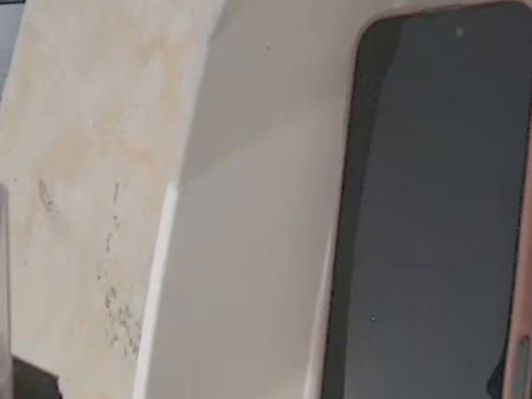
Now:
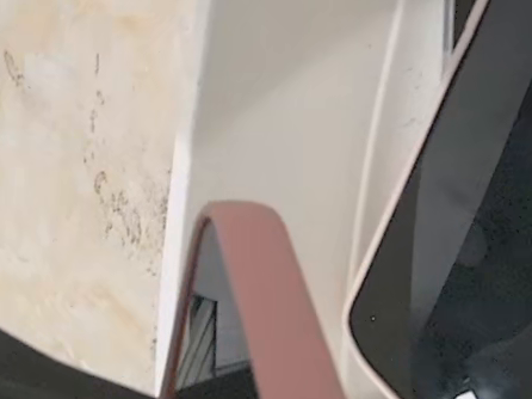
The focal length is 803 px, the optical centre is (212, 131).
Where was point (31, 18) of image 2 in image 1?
[65, 153]
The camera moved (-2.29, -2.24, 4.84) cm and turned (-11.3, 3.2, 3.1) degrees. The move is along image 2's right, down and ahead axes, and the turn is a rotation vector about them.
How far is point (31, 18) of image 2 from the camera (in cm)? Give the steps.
In image 1: (65, 153)
Lens distortion: small, but non-square pixels can throw off triangulation
Depth by eye: about 46.3 cm
